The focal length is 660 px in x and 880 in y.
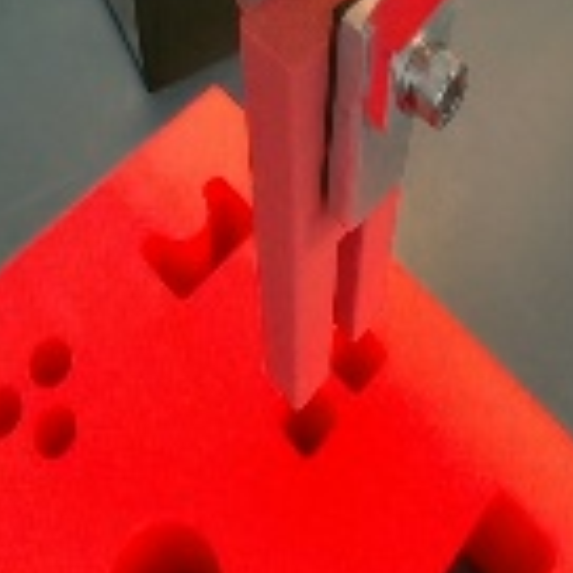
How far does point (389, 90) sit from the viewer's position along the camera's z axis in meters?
0.113

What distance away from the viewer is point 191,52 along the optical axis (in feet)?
1.169

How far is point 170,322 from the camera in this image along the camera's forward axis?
23.8cm

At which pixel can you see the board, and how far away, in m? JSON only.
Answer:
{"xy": [10, 541], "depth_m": 0.202}

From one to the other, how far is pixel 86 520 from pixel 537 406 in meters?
0.152

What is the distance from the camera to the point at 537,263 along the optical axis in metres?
0.317

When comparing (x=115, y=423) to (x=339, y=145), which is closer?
(x=339, y=145)

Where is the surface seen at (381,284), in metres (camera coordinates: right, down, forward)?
(0.026, 0.000, 0.182)

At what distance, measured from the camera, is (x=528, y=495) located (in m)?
0.214

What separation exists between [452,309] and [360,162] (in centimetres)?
18.7

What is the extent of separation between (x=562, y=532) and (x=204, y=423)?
11.8 centimetres

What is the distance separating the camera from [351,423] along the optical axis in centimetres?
22.3

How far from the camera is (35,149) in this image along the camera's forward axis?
0.337 m

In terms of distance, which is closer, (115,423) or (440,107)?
(440,107)

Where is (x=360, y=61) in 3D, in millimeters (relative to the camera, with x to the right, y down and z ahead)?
(13, -29, 114)

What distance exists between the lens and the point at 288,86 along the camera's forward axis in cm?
11.7

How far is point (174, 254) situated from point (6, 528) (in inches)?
3.75

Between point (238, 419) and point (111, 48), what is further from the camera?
point (111, 48)
